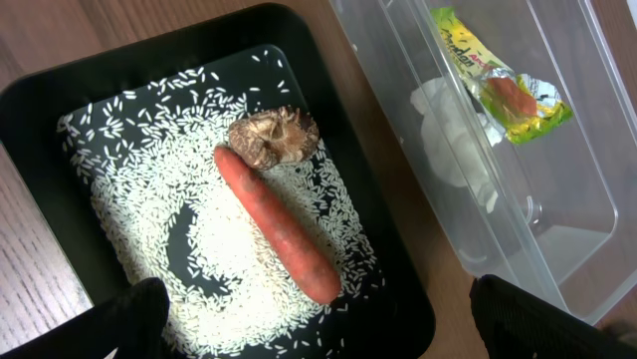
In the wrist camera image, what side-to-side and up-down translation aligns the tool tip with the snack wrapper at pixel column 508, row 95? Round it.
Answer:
right: 14 centimeters and up: 2 centimeters
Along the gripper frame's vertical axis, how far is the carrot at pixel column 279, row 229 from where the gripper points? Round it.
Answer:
down: 6 centimeters
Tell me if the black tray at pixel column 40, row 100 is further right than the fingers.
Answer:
nope
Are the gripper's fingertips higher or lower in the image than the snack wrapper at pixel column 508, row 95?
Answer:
lower
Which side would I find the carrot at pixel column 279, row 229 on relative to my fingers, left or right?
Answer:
left
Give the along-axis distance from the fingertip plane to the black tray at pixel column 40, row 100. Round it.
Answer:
12 centimeters
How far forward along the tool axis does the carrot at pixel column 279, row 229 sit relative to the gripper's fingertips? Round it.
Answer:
11 centimeters
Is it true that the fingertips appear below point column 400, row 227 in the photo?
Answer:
yep
